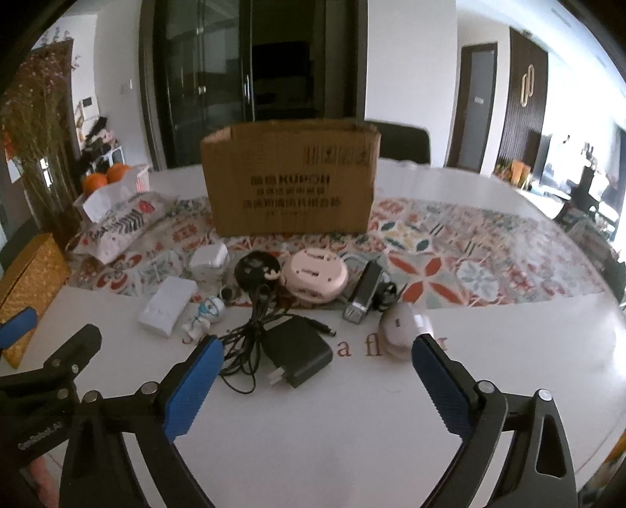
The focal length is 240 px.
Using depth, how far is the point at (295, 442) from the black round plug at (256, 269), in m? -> 0.181 meters
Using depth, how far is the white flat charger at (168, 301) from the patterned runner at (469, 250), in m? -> 0.435 meters
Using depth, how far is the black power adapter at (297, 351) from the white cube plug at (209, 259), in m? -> 0.161 meters
